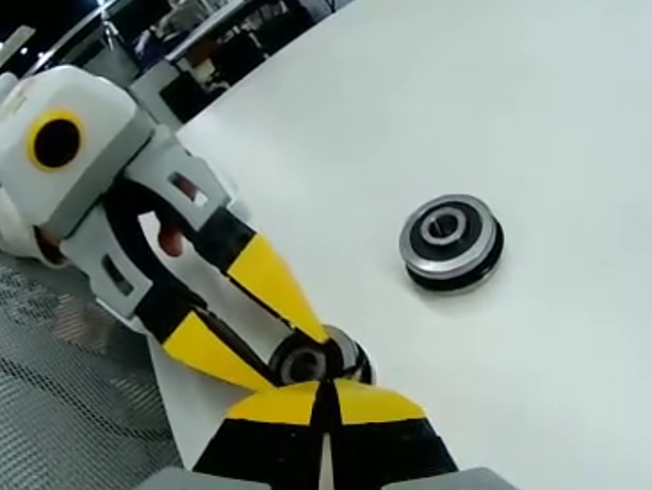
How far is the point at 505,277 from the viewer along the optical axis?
14.4 cm

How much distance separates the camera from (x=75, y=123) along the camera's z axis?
0.127 meters

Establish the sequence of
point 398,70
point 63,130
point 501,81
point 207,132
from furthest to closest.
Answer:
point 207,132 > point 398,70 > point 501,81 > point 63,130

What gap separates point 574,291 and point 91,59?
4.882m

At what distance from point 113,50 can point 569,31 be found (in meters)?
4.522

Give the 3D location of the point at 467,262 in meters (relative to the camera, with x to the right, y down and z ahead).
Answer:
(0.054, 0.008, 0.138)

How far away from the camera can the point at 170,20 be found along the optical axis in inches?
112.93

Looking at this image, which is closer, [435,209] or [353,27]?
[435,209]

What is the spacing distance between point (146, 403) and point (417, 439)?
0.236 meters

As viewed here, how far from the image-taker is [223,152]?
0.390m

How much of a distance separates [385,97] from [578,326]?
9.34 inches

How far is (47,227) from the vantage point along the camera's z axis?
0.467ft

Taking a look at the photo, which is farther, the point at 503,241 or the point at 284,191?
the point at 284,191

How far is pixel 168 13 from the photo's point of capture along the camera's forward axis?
283.6cm

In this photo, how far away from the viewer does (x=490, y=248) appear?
0.455ft

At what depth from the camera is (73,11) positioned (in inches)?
122.90

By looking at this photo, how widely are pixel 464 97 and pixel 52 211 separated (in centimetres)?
25.9

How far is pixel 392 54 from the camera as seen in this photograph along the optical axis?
1.135ft

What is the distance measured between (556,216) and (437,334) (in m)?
0.075

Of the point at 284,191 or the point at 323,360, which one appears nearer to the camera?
the point at 323,360

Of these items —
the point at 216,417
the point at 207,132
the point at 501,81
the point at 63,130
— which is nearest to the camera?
the point at 63,130

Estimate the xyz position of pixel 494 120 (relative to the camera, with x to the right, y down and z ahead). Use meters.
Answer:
(0.104, -0.074, 0.207)

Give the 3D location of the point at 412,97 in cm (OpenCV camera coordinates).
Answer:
(6.8, -11.3, 27.1)
